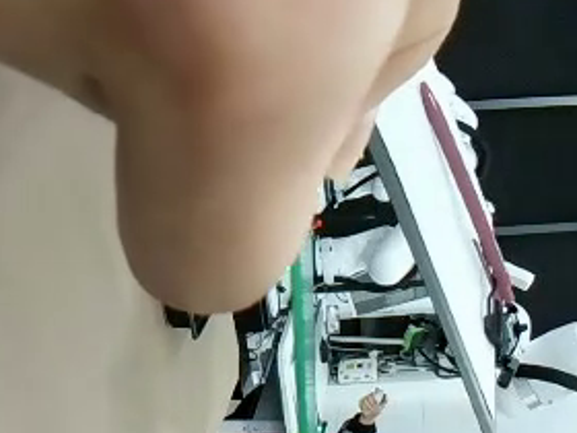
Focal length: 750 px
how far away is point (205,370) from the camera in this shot Approx. 85.2cm
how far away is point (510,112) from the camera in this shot Approx. 457.0cm
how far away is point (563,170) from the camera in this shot Approx. 462.8cm
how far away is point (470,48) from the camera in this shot Approx. 447.8cm
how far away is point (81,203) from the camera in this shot Approx. 56.2cm
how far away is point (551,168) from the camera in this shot Approx. 464.2cm
